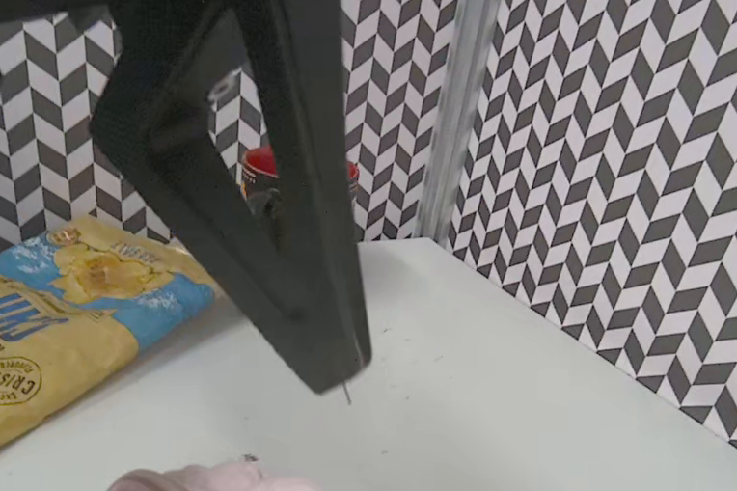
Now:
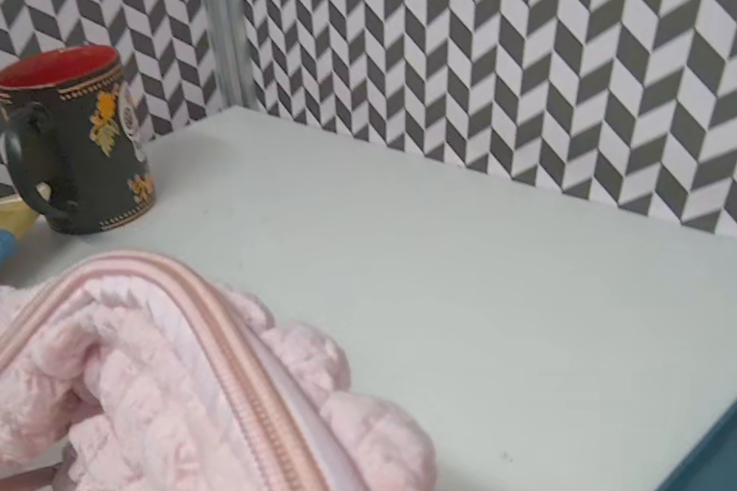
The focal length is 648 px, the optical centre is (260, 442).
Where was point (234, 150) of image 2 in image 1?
[415, 280]
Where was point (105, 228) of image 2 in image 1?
hidden
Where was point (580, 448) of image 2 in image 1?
out of view
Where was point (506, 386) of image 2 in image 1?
out of view
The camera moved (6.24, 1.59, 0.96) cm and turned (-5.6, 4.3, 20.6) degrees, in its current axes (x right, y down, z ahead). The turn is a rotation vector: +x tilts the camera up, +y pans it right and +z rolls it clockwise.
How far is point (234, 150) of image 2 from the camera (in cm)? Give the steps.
Same point in image 1: (415, 280)
Lens distortion: small, but non-square pixels can throw off triangulation
Depth by eye: about 64.9 cm
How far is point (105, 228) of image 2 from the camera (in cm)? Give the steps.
Same point in image 1: hidden, so can't triangulate
Depth by eye: about 55.9 cm
